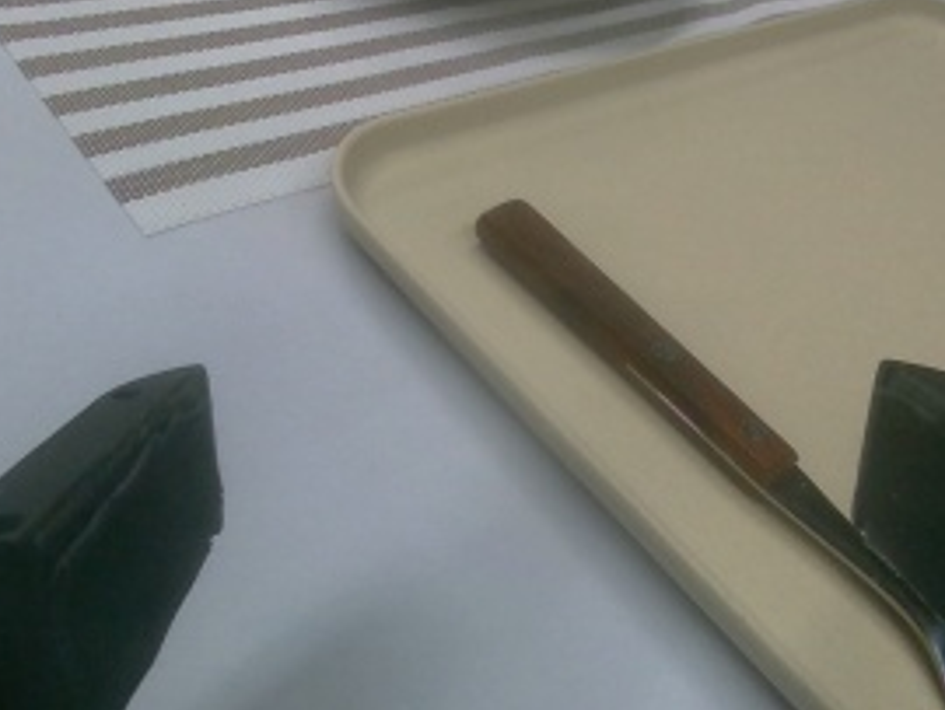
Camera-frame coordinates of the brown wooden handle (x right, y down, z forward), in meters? (0.018, -0.027, 0.199)
